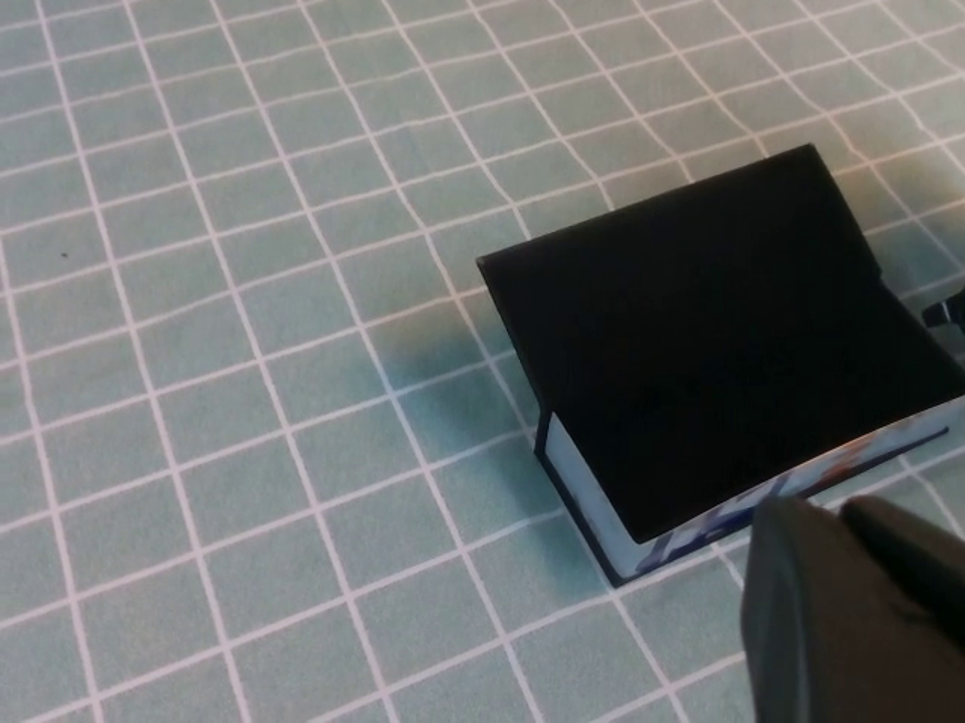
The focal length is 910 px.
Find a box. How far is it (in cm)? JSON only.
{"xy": [721, 357], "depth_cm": 35.9}
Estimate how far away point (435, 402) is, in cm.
40.0
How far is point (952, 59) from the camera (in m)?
0.538
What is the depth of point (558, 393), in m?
0.352
